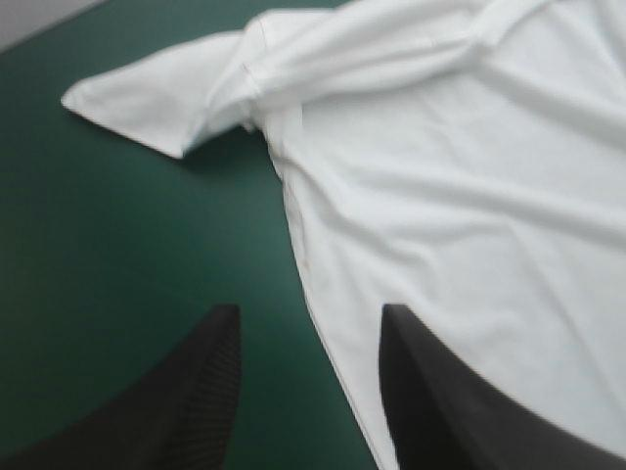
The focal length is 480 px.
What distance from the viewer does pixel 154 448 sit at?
6.2cm

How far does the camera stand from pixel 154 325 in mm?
319

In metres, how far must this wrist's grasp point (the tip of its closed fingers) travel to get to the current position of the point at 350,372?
0.186

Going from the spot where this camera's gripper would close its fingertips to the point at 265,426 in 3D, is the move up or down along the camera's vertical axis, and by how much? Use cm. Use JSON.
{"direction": "down", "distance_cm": 9.9}

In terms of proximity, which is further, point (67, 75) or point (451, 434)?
point (67, 75)

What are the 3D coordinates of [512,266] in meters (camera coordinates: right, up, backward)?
(0.128, -0.035, -0.307)

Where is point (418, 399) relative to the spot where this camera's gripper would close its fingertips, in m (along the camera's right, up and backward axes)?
(0.018, -0.002, 0.033)

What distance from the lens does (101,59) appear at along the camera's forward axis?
37.6 cm

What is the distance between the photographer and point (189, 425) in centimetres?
7.5

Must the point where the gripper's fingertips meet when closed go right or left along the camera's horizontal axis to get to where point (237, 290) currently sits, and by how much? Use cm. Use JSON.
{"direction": "left", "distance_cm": 5.0}

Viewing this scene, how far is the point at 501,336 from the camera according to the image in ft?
0.966

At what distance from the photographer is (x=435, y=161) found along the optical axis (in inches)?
13.10

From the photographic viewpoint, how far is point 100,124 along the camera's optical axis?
0.352m

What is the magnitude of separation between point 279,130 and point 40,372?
22.1 centimetres

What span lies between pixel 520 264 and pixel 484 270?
23 mm

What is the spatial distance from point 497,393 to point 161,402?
0.053 m

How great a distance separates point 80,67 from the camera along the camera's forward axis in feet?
1.229

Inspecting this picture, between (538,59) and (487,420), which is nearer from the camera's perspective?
(487,420)

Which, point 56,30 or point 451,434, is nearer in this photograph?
point 451,434

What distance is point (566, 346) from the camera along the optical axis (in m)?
0.289

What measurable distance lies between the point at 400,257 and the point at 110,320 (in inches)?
7.71

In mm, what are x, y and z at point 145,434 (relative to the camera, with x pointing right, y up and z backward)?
(-22, -30, -66)

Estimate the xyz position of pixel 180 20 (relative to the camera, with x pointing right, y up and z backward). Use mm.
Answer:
(-102, 151, -385)

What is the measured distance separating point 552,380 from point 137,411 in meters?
0.279

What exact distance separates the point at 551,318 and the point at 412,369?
0.245 meters
